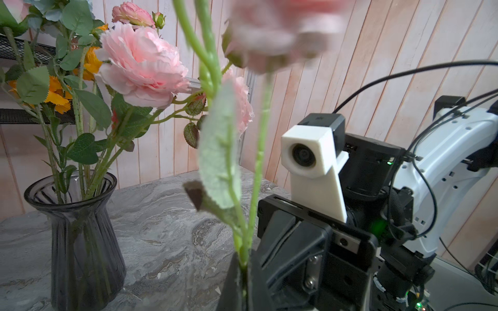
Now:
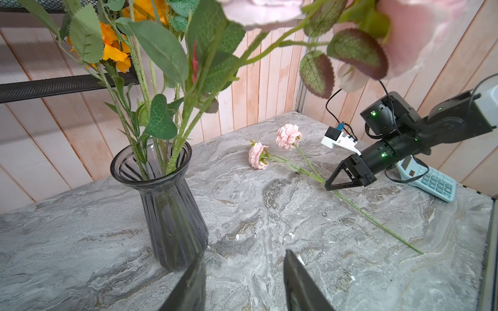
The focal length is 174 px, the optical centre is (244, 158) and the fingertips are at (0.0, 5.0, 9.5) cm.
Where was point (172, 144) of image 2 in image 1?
[94, 172]
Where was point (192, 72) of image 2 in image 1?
[116, 123]
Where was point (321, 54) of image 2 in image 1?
[194, 124]
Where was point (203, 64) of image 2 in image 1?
[122, 120]
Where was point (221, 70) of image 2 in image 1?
[138, 124]
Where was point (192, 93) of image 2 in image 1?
[113, 135]
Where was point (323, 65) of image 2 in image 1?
[196, 129]
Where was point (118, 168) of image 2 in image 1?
[33, 194]
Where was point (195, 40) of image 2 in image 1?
[118, 106]
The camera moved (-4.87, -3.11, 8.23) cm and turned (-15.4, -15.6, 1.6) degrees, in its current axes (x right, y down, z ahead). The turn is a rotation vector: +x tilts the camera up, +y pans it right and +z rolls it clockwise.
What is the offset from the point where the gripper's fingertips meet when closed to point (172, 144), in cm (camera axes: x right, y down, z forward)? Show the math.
In image 1: (94, 172)
Lens distortion: small, but non-square pixels can throw off triangulation
Depth ≈ 18.2 cm
Right of the camera = (x − centre x) × depth ÷ focal length = (172 − 244) × 18.2 ÷ 174 = -7.5 cm
Down from the camera = (y − centre y) × depth ÷ focal length = (144 − 158) × 18.2 ÷ 174 = -1.5 cm
From the fingertips = (right, down, depth) − fingertips = (-7.5, -1.5, 18.2) − (0.0, 5.0, 9.5) = (-7.5, -6.5, 8.7) cm
Between the fingers? no
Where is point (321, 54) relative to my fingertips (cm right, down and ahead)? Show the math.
In image 1: (194, 124)
Lens distortion: small
Corrected for the turn = (194, 124) rotated by (15.4, 15.6, -1.6) degrees = (239, 75)
Disparity in x = 239 − 321 = -82 px
Pixels from centre = 239 − 244 = -5 px
Depth = (focal length × move right − pixels from centre × move ahead) ÷ disparity = (174 × (-4.87) − (-5) × 8.23) ÷ (-82) = (-847.38 − (-41.15)) ÷ (-82) = -806.23 ÷ (-82) = 9.8 cm
Right of the camera ≈ 4.3 cm
Down from the camera ≈ -5.6 cm
From the fingertips = (right, down, depth) − fingertips = (4.3, -5.6, 9.8) − (0.0, 5.0, 9.5) = (4.3, -10.6, 0.3) cm
Between the fingers? no
